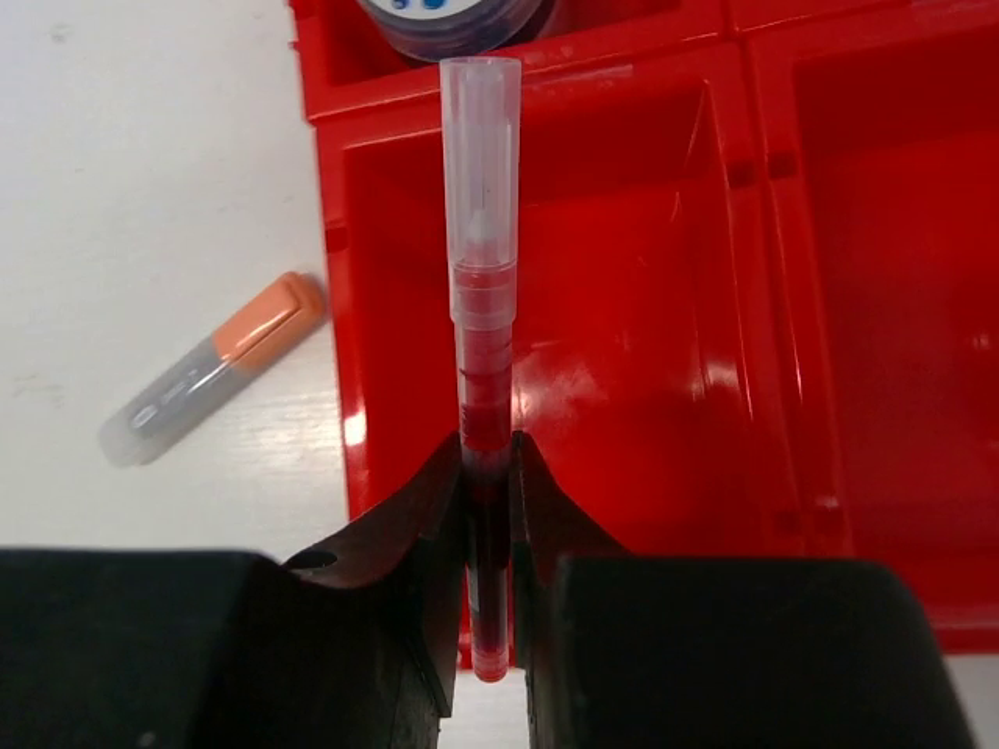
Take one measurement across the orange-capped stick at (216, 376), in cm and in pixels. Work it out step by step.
True size ≈ 2.4 cm
Edge pixels: (194, 349), (232, 395)
Size in the image = √((232 - 194)² + (395 - 349)²) = 60 px
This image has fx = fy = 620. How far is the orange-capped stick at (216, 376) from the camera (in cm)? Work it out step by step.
Distance from the camera = focal length · true size / size in the image = 620 · 2.4 / 60 = 24.8 cm
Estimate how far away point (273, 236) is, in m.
0.262
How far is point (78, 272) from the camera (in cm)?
28.1
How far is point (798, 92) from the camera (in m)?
0.161
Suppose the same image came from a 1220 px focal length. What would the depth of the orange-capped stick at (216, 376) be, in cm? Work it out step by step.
Distance from the camera = focal length · true size / size in the image = 1220 · 2.4 / 60 = 48.8 cm
